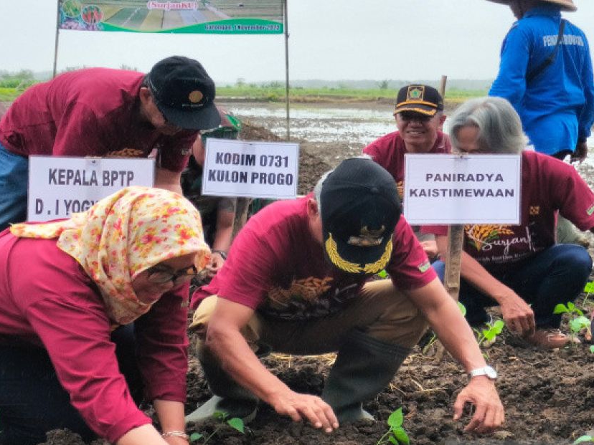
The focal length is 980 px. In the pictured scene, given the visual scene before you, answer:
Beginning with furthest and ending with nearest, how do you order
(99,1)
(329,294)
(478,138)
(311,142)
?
(311,142), (99,1), (478,138), (329,294)

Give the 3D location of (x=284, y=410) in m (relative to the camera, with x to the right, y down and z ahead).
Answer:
(-0.04, 0.56, 2.94)

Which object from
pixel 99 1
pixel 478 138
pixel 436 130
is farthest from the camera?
pixel 99 1

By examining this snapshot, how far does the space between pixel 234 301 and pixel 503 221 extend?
4.72 feet

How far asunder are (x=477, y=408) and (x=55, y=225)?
142 centimetres

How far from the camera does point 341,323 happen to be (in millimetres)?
3642

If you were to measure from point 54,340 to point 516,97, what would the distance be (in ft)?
12.1

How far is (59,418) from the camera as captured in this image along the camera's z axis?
10.3 ft

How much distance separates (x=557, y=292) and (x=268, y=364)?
1415mm

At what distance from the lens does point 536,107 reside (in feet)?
19.0

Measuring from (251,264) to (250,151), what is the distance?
1976 millimetres

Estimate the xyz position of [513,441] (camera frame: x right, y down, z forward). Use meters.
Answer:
(0.73, 0.74, 3.29)

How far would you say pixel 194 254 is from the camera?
2659 millimetres

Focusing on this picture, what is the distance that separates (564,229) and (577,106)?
0.94m

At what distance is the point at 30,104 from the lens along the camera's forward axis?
415 centimetres

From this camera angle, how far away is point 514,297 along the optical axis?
14.0ft

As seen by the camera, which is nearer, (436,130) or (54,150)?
(54,150)

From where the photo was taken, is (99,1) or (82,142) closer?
(82,142)

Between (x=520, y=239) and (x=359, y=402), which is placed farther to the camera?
(x=520, y=239)

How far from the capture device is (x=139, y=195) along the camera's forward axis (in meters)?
2.68

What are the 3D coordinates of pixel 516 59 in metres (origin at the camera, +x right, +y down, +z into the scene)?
(1.25, -0.93, 5.59)

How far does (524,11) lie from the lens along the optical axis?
5850 millimetres

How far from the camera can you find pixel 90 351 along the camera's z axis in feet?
8.79
